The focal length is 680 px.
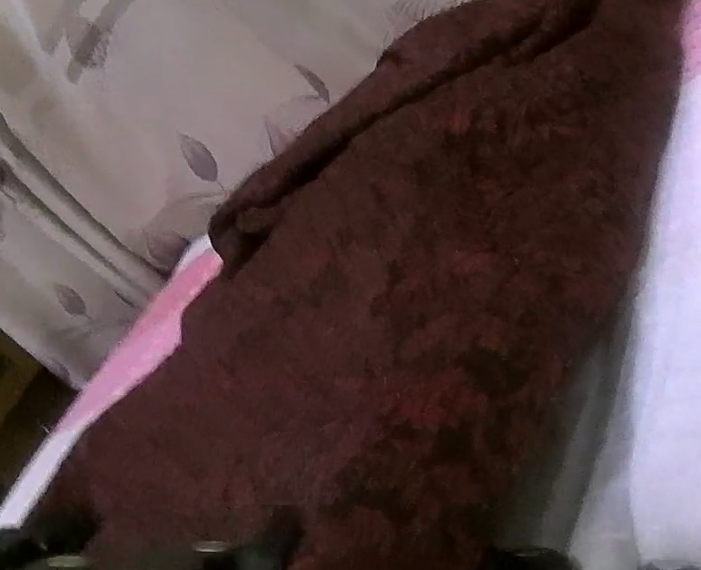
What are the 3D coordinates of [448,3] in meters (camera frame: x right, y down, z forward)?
(0.099, -0.295, 0.658)

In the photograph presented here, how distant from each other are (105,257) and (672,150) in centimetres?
93.4

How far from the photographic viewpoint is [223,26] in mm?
766

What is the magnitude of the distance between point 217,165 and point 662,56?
74.0 cm

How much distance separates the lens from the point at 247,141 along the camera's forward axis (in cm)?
88.1

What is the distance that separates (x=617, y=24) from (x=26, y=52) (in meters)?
0.85

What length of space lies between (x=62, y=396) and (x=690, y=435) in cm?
132.3

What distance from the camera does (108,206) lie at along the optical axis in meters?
0.97

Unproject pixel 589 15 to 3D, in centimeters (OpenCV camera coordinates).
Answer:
(11.7, -13.6, 30.4)

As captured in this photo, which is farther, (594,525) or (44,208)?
(44,208)

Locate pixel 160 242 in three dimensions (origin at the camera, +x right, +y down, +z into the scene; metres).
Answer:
(-0.292, -0.069, 1.017)

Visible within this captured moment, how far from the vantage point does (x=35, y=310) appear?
1.26 meters

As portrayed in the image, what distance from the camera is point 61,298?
1273mm

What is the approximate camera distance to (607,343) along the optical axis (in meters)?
0.18

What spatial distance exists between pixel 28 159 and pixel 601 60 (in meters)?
0.90

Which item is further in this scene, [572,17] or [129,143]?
[129,143]

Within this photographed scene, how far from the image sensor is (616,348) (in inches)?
6.95

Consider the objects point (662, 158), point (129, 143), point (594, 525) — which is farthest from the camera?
point (129, 143)

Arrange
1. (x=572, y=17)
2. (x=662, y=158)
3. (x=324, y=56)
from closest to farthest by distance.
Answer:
(x=662, y=158) < (x=572, y=17) < (x=324, y=56)

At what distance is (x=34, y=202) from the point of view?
0.99m

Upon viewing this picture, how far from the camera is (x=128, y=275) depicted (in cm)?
103.4

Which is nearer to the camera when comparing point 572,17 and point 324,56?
point 572,17

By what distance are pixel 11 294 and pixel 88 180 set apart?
0.45 m
